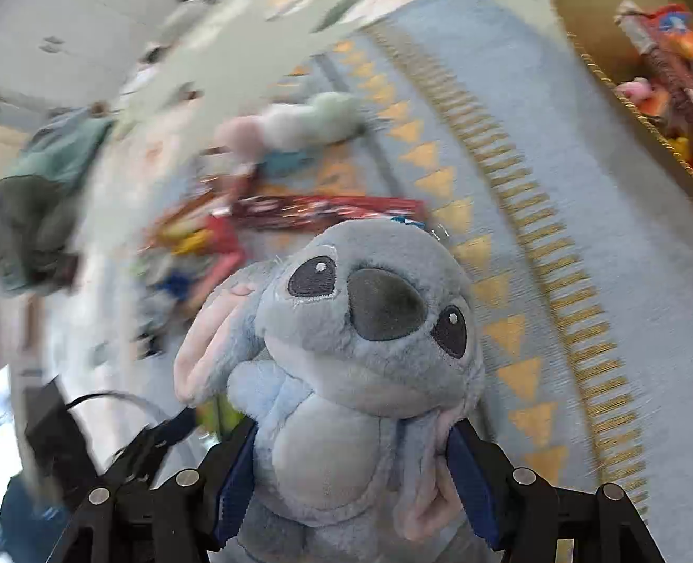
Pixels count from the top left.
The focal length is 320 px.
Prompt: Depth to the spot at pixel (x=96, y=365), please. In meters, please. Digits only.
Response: 0.342

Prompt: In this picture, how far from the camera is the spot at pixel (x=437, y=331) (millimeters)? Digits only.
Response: 95

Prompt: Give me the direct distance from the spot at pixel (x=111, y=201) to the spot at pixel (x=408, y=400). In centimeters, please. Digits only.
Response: 45.5

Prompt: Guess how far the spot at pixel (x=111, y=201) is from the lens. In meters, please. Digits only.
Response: 0.352

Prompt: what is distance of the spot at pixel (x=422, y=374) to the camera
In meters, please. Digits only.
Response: 0.090

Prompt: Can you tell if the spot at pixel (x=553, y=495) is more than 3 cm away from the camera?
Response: yes

